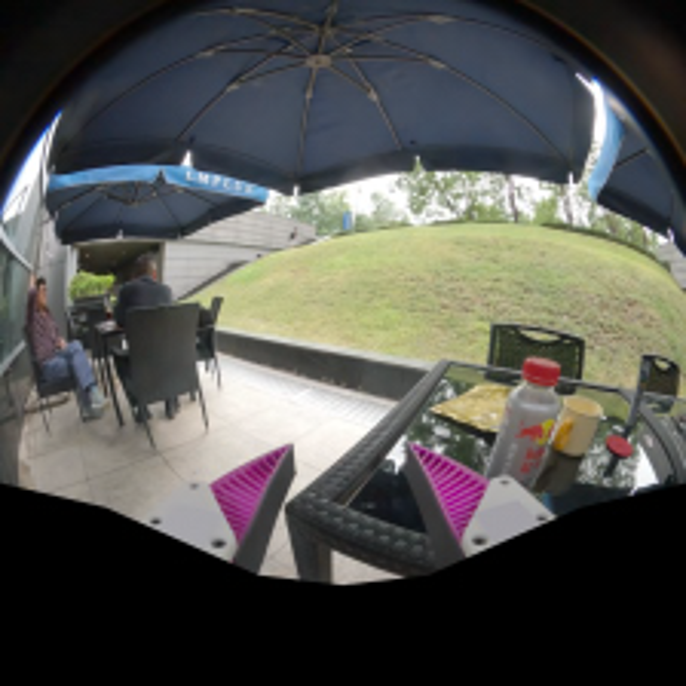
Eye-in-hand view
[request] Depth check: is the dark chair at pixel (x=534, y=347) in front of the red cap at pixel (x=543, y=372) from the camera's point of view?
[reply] no
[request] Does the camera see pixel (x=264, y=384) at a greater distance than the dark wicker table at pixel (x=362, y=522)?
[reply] yes
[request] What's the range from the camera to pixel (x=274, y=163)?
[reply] 195.5 cm
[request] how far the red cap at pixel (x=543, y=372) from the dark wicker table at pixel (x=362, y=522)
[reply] 22.1 cm
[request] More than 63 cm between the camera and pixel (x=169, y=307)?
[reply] yes
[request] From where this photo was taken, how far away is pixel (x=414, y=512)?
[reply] 24.1 cm
